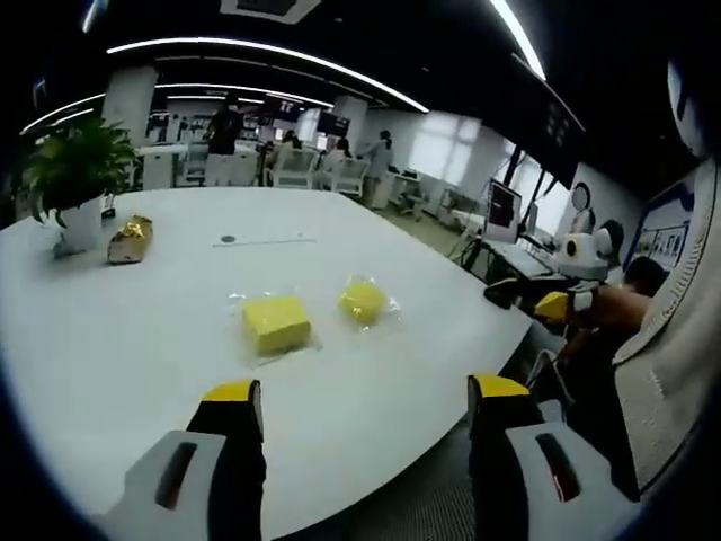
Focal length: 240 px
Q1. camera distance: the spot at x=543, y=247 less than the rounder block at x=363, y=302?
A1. no

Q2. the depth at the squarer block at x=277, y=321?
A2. 0.31 meters from the camera.

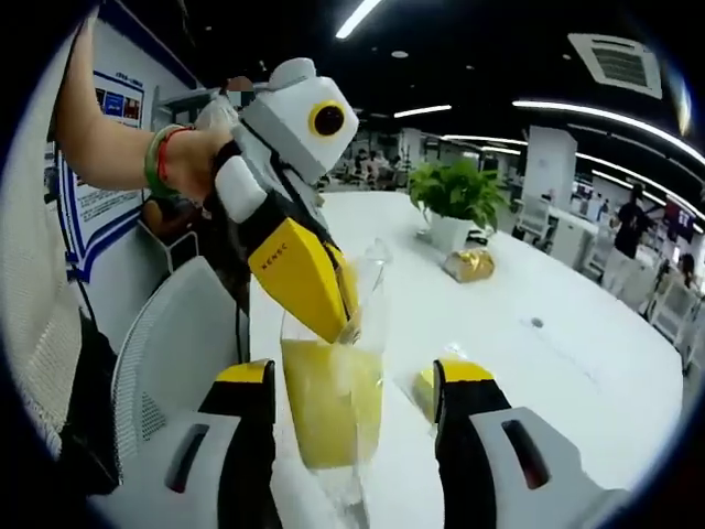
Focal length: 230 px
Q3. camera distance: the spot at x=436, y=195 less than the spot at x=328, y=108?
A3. no

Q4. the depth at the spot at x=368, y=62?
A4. 2.91 meters from the camera.

